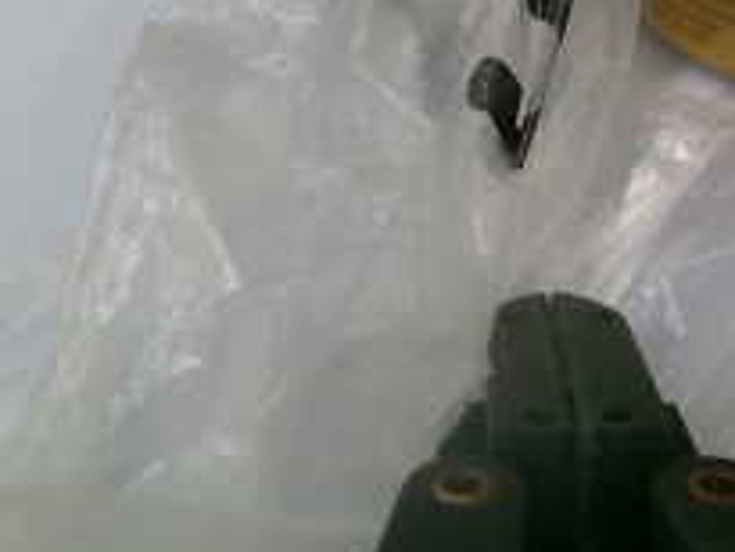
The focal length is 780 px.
Input: Of the spot at pixel [496, 550] and the spot at pixel [242, 19], which one is farther from the camera? Answer in a sentence.
Output: The spot at pixel [242, 19] is further away.
Input: From where this photo was taken, how far away is the bag near [252, 327] in cm? No need to be exact. Answer in a sentence.
Output: The camera is 12cm from the bag near [252, 327].
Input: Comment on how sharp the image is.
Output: Soft and somewhat blurry
Input: From where this photo was taken, how far away is the spot at pixel [453, 34] in cm? No need to be exact. Tell me briefly.
Output: Estimated at 12cm.
Input: Is it the case that the spot at pixel [668, 313] is closer to the camera than the spot at pixel [77, 8]?
Output: Yep
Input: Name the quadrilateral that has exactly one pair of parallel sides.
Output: A trapezoid (or trapezium)
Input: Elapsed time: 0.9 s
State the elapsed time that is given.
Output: The elapsed time is 0.9 s.
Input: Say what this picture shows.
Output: A dark gripper with its jaws together is in front of crumpled clear plastic with black markings, and part of a yellowish-brown object shows in the top right corner.
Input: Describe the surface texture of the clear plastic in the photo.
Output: The clear plastic is wrinkled and creased, with shiny highlights along its folds.
